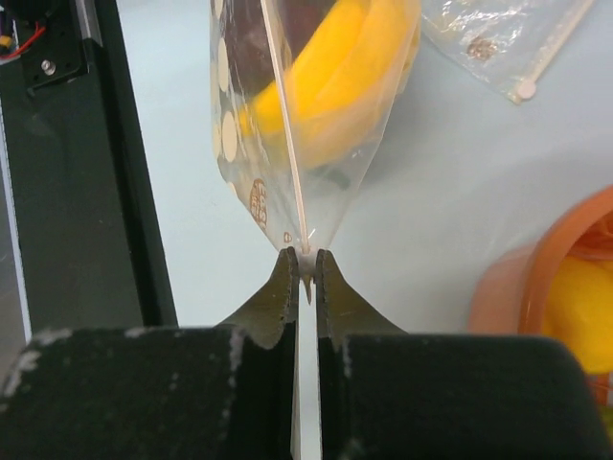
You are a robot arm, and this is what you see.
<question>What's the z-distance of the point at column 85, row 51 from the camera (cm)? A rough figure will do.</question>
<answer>The camera is 41 cm from the point at column 85, row 51.</answer>
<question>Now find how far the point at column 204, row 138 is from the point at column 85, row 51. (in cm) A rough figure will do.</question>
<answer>Best guess: 17 cm.</answer>
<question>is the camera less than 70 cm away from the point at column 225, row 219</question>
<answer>yes</answer>
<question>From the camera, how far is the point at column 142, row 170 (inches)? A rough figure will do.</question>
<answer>Depth: 16 in.</answer>
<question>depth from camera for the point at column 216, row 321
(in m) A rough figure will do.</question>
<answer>It's 0.36 m away.</answer>
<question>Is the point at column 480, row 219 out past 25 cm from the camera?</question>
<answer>yes</answer>
